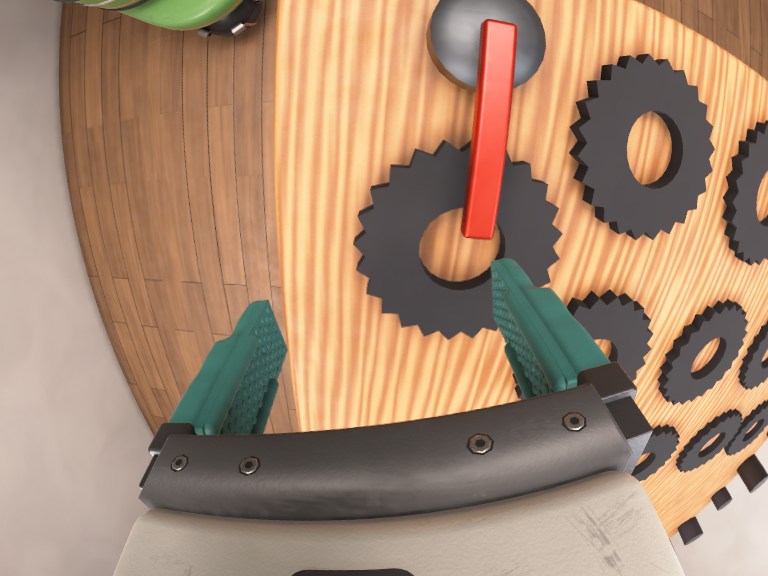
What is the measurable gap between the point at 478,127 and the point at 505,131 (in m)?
0.019

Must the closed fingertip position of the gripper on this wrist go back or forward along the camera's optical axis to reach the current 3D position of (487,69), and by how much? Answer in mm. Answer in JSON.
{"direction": "forward", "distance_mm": 45}

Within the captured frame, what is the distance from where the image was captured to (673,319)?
358mm

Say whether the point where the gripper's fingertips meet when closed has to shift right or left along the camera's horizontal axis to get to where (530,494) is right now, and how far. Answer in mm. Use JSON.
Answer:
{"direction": "right", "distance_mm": 24}

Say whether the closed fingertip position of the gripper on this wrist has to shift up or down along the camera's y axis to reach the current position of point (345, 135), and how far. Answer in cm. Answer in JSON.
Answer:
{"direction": "up", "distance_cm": 13.4}

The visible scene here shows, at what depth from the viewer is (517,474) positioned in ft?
0.162

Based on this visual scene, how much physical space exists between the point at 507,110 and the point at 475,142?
0.032 metres

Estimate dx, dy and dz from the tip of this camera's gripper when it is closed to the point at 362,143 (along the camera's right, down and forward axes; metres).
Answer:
(-0.017, -0.128, 0.127)

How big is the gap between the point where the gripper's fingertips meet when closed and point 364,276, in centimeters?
18.6

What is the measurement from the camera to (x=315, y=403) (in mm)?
418

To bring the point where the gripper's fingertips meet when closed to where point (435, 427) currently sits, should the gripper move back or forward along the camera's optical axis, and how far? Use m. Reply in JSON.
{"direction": "back", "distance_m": 0.091}

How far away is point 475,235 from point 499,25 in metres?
0.151

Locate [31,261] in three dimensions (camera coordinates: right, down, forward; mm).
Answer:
(-1257, -95, 840)

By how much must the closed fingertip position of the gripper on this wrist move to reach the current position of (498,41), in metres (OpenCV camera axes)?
(0.076, -0.170, 0.035)

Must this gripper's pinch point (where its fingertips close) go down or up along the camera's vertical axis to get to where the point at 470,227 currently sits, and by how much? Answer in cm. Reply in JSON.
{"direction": "up", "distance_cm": 5.2}

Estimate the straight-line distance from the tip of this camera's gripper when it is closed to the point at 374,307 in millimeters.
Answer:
200

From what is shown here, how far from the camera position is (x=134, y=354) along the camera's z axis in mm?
1358

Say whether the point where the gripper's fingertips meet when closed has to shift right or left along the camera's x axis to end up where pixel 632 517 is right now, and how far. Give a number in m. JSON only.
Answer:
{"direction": "right", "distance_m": 0.036}

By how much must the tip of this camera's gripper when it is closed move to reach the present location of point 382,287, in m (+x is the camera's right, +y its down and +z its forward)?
(-0.001, -0.009, 0.169)

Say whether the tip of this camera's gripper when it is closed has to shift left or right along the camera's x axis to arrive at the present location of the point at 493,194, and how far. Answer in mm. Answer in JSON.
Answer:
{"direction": "right", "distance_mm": 78}
